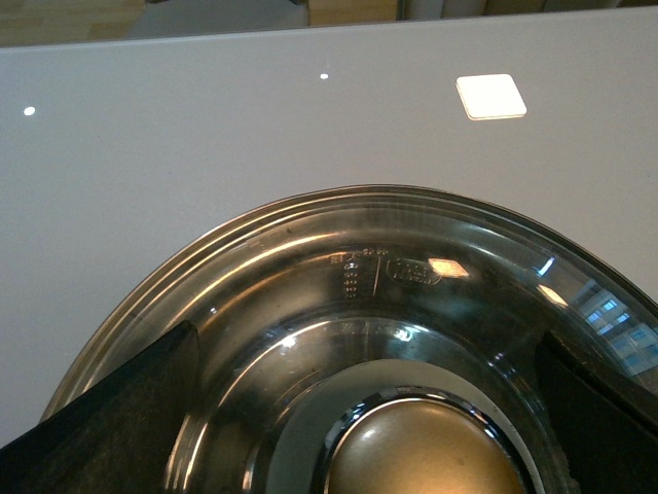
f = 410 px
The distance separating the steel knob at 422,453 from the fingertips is 30 mm.
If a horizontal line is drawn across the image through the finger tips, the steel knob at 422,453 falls below it.
